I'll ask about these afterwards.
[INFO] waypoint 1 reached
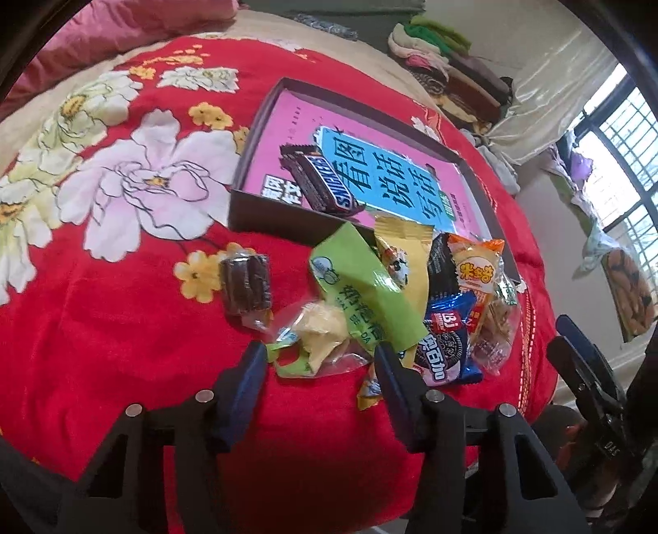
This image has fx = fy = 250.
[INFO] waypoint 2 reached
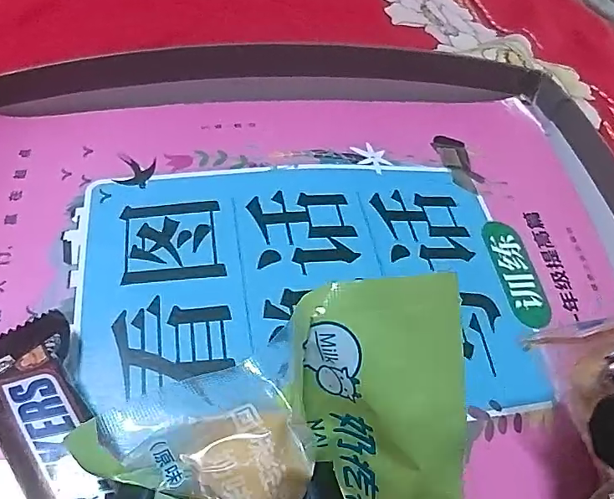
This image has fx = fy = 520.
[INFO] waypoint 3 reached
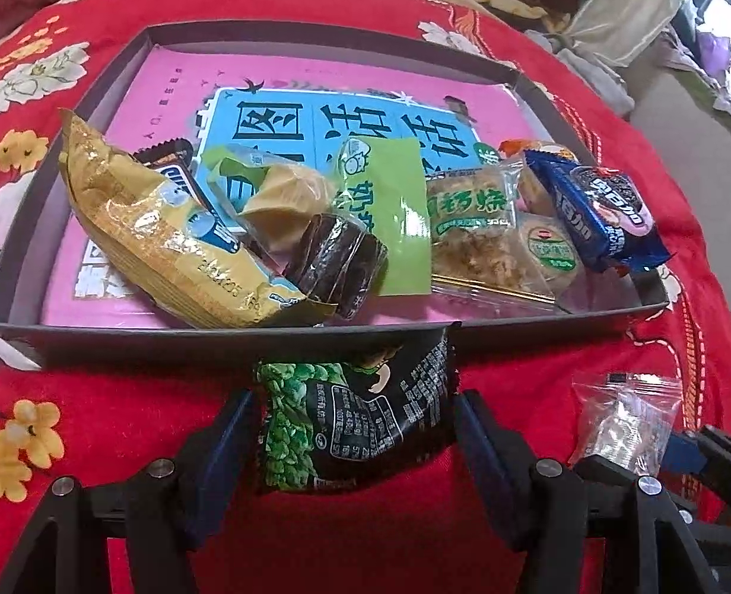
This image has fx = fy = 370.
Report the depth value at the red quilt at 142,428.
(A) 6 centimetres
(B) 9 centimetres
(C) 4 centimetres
B
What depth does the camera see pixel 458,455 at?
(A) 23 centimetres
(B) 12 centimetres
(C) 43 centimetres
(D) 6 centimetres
B
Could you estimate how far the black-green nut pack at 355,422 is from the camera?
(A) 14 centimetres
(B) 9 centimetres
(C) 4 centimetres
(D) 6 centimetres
B
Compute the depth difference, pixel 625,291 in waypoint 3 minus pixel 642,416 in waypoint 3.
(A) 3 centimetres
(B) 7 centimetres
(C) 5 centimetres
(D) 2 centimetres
C
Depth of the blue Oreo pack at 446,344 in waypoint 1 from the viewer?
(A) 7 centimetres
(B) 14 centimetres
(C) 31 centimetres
B
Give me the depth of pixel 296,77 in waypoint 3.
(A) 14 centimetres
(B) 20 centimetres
B
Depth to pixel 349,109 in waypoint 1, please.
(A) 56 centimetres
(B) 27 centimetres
B
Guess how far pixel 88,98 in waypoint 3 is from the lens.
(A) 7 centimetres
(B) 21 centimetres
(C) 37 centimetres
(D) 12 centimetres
D
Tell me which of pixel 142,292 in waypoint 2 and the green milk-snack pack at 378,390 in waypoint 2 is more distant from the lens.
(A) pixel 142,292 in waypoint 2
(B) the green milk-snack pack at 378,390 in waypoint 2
A
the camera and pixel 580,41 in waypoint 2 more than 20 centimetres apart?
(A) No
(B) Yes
B
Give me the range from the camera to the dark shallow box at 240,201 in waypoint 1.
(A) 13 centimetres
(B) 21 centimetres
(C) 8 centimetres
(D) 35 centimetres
A
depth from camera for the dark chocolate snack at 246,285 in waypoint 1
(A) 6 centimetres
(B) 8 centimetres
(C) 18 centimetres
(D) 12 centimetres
D
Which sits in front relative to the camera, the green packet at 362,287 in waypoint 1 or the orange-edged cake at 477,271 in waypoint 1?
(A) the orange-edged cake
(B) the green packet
B
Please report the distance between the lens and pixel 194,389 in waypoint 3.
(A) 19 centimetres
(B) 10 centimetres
B
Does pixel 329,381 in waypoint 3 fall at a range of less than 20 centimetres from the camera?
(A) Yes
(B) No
A
